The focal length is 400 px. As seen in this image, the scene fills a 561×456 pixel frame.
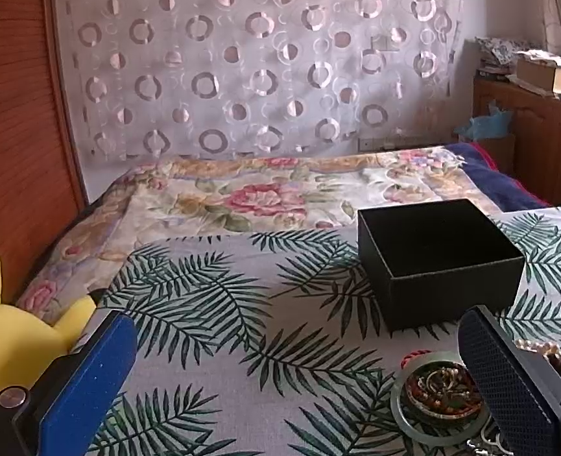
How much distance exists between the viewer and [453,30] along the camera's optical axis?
1.954 meters

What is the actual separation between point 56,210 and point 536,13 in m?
2.547

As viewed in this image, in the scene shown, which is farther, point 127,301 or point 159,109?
point 159,109

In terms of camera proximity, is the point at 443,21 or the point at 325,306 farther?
the point at 443,21

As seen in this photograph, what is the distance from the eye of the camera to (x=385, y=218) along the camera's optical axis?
40.6cm

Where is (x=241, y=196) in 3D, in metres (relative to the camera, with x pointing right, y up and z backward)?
(-0.128, 0.102, -1.311)

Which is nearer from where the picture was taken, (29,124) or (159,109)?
(29,124)

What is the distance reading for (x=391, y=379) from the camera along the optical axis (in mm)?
279

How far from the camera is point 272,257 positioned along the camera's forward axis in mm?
448

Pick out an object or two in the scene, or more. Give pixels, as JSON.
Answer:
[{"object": "bangle", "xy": [438, 397]}]

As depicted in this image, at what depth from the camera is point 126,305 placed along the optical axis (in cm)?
38.4

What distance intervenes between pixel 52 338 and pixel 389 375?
1.731 ft

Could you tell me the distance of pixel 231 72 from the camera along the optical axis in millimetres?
2041

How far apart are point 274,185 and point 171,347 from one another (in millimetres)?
1094

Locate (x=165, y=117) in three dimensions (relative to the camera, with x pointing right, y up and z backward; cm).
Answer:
(-65.5, 61.5, -212.2)

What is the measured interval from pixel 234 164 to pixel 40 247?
81.9cm

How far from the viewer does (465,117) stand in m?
2.200

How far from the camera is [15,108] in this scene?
90.0 cm
